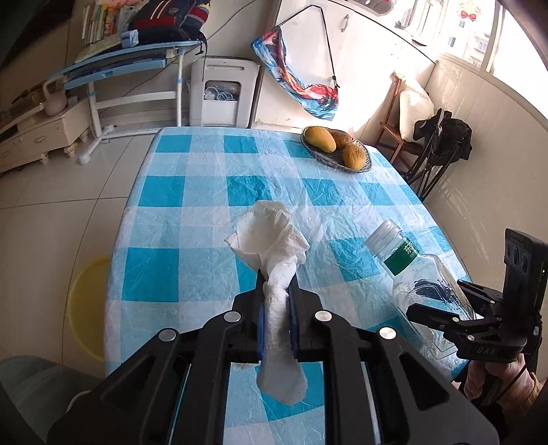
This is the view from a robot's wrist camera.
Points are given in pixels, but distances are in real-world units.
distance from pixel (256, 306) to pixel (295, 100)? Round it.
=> 48 inches
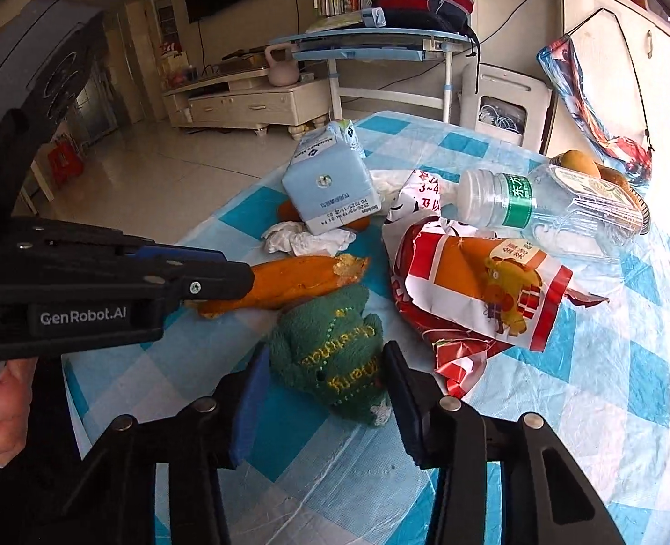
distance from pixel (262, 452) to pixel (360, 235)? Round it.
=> 6 inches
